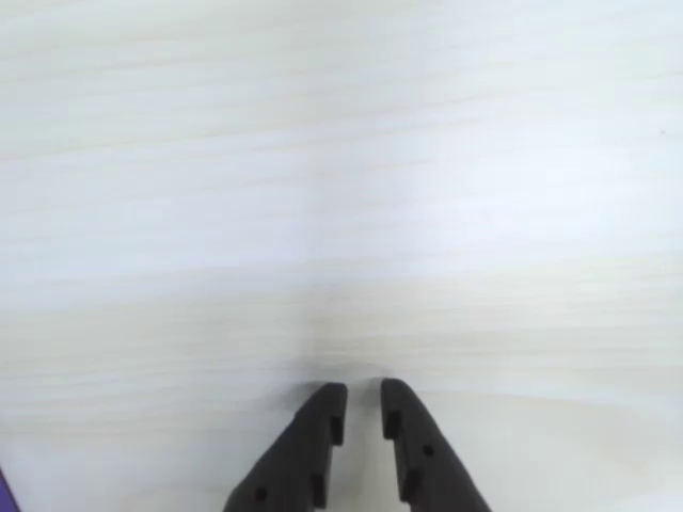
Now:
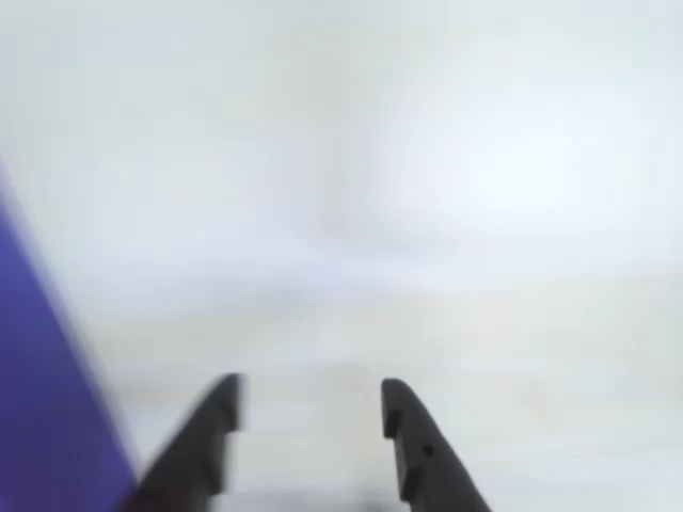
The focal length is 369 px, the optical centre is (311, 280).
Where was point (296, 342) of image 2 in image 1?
[265, 299]
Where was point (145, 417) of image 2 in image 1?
[73, 400]
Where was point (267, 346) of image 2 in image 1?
[228, 304]
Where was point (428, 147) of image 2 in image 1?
[433, 39]
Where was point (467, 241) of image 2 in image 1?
[488, 159]
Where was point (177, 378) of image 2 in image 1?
[113, 348]
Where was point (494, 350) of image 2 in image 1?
[527, 305]
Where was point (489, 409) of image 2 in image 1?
[521, 384]
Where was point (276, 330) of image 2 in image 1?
[240, 283]
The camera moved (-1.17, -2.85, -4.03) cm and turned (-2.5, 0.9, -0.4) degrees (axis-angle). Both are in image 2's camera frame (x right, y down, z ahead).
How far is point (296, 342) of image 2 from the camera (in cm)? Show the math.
Match in image 1: (265, 299)
Lens distortion: small
With the camera's turn undone = (265, 299) rotated by (2.5, -0.9, 0.4) degrees = (259, 283)
Disparity in y = 283 - 342 = -59 px
Pixels from centre = 283 - 280 = 3 px
Depth = (focal length * move down - pixels from centre * move ahead) / disparity = (369 * (-2.85) - 3 * (-4.03)) / (-59) = (-1051.65 - (-12.09)) / (-59) = -1039.56 / (-59) = 17.6 cm
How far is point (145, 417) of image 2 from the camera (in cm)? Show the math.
Match in image 1: (73, 400)
Lens distortion: small
With the camera's turn undone = (73, 400) rotated by (2.5, -0.9, 0.4) degrees = (67, 382)
Disparity in x = 67 - 145 = -78 px
Pixels from centre = 67 - 311 = -244 px
Depth = (focal length * move right - pixels from centre * move ahead) / disparity = (369 * (-1.17) - (-244) * (-4.03)) / (-78) = (-431.73 - 983.32) / (-78) = -1415.05 / (-78) = 18.1 cm
